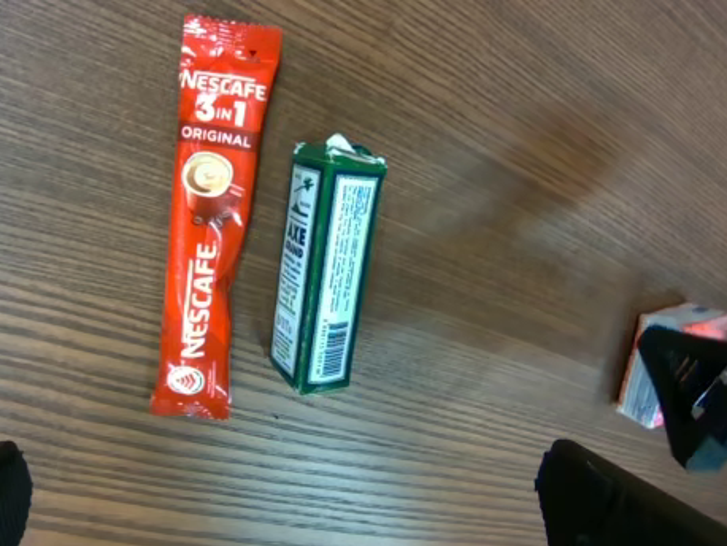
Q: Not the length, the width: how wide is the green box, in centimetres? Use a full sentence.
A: The span of the green box from edge to edge is 3.5 cm.
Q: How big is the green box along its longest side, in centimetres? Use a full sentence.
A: The real-world length of the green box comes to approximately 10.0 cm.
